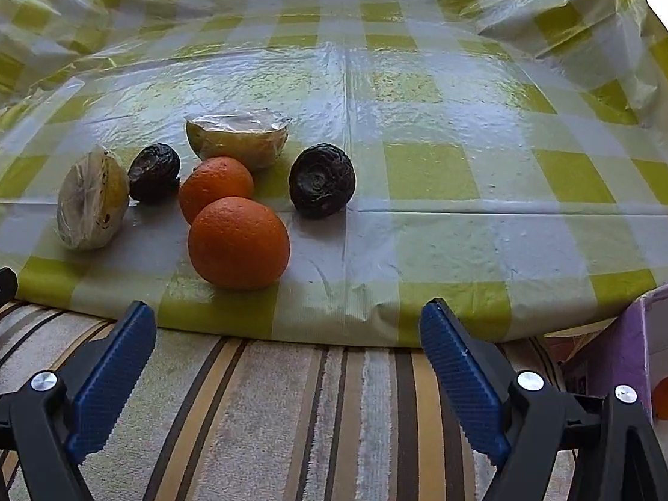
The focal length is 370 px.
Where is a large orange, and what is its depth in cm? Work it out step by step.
Pixel: (238, 243)
Opposite edges: (188, 243), (289, 243)
Size in pixels = 289 - 188 = 101 px
Physical size ≈ 4.4 cm
Distance = focal length × physical size / size in pixels = 370 × 4.4 / 101 = 16.1 cm
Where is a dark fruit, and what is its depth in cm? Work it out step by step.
Pixel: (321, 173)
Opposite edges: (310, 147), (332, 213)
Size in pixels = √((332 - 310)² + (213 - 147)²) = 70 px
Physical size ≈ 3.8 cm
Distance = focal length × physical size / size in pixels = 370 × 3.8 / 70 = 20.1 cm
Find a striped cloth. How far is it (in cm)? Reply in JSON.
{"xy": [251, 464], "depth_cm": 10.1}
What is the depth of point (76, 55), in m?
0.475
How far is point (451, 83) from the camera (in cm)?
30.0
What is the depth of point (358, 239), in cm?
18.8
